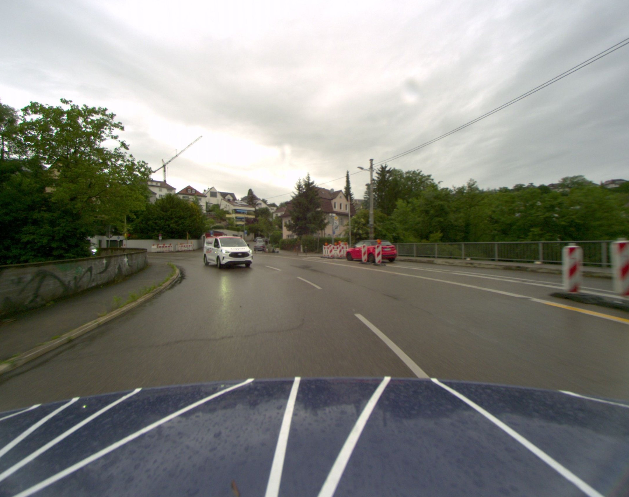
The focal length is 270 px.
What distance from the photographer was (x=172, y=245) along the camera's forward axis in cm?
3869

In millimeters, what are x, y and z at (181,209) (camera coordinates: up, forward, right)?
(6476, 42539, -22060)

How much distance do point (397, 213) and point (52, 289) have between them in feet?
150

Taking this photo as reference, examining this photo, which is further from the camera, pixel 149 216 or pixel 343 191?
pixel 343 191

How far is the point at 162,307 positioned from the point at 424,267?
1241cm

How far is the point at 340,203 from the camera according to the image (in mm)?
51933

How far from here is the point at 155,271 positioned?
14229 mm

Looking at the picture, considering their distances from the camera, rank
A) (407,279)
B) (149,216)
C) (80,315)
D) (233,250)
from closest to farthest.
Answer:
(80,315) < (407,279) < (233,250) < (149,216)

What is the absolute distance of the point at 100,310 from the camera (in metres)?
5.25

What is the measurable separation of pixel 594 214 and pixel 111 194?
49.4m

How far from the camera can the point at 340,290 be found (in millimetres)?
8690

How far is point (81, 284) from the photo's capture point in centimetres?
720

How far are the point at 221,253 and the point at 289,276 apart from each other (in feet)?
17.1

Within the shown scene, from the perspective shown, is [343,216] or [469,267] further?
[343,216]

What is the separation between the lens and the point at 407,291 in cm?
825

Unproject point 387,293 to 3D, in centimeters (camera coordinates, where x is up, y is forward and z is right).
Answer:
(-131, 799, 211)

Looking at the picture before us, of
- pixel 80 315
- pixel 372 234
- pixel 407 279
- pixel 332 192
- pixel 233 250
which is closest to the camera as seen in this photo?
pixel 80 315

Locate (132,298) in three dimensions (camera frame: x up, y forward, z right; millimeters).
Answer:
(-1295, 6680, -4780)

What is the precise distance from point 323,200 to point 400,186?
19568mm

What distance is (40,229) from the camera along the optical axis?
65.0ft

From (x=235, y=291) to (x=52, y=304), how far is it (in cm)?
463

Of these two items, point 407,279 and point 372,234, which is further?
point 372,234

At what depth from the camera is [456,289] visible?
323 inches
